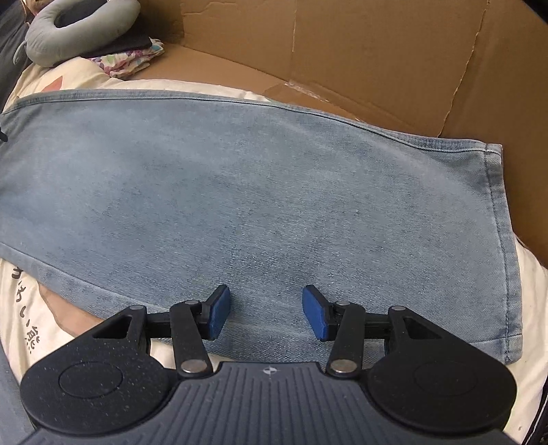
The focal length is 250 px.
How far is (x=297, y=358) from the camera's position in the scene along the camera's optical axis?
139mm

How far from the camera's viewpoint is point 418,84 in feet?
0.62

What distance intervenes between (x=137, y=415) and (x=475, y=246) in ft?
0.79

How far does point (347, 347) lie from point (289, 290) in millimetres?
92

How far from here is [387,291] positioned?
156 millimetres

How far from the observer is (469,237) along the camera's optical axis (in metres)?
0.17

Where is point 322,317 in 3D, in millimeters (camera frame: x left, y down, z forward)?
(-20, 34, 98)

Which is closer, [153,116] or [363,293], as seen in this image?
[363,293]

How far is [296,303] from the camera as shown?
0.506 feet

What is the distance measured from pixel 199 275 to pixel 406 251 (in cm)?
14.9

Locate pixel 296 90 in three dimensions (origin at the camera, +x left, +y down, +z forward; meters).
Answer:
(-0.032, -0.196, 0.310)

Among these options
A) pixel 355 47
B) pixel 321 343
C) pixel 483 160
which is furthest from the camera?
pixel 355 47

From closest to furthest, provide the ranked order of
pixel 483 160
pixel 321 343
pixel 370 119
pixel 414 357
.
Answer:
pixel 414 357
pixel 321 343
pixel 483 160
pixel 370 119

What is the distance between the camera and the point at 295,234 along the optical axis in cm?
17.6

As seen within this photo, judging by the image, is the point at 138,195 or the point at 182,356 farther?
the point at 138,195

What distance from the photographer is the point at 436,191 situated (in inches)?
7.55

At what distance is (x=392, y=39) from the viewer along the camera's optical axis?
174 millimetres

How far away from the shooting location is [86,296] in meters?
0.15

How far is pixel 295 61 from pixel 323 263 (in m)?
0.28

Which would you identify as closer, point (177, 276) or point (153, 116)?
point (177, 276)

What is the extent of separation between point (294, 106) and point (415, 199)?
151 mm

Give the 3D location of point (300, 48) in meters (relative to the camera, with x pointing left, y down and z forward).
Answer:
(-0.037, -0.239, 0.265)

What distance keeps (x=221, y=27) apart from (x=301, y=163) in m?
0.34
